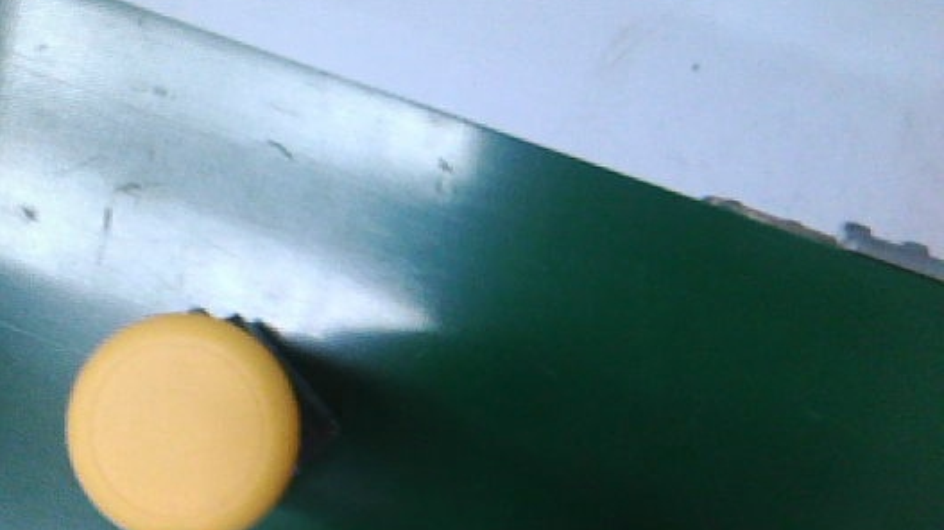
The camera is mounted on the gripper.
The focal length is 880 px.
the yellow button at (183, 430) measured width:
3.9 centimeters
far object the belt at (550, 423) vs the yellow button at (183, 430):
the belt
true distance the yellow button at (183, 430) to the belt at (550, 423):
10.4 centimeters
